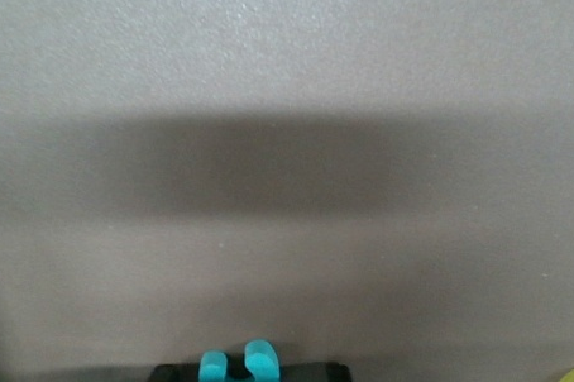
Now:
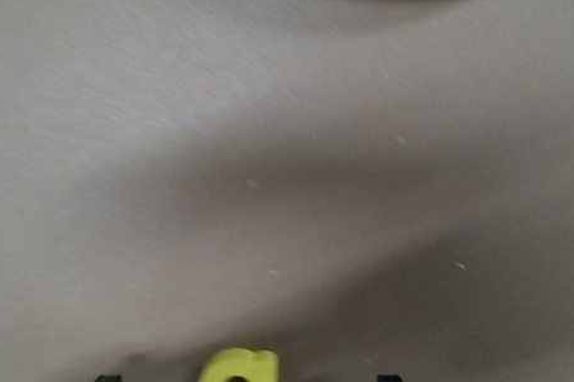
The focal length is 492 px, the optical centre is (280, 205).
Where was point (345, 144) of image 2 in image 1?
out of view
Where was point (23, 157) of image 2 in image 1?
[513, 104]
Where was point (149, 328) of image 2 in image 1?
[539, 321]
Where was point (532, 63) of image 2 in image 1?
out of view
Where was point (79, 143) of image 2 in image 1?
out of view
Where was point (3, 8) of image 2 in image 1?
out of view
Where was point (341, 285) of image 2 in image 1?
out of view
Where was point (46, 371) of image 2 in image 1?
[418, 329]
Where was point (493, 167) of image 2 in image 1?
out of view
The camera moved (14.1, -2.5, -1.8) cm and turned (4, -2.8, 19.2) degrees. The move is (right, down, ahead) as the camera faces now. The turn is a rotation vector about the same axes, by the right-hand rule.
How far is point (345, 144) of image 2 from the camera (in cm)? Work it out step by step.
Same point in image 1: out of view, so can't triangulate
Depth by eye ≈ 15.8 cm
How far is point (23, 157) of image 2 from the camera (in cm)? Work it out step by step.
Same point in image 1: (513, 104)
Lens distortion: small
Corrected for the turn = (513, 104) rotated by (-4, 2.8, -19.2) degrees = (497, 62)
Shift in x = 497 - 23 = 474 px
Pixels from centre = 497 - 280 = 217 px
Depth = (focal length × move right - pixels from centre × move ahead) / shift = (492 × 14.1 - 217 × (-1.8)) / 474 = (6937.2 - (-390.6)) / 474 = 7327.8 / 474 = 15.5 cm
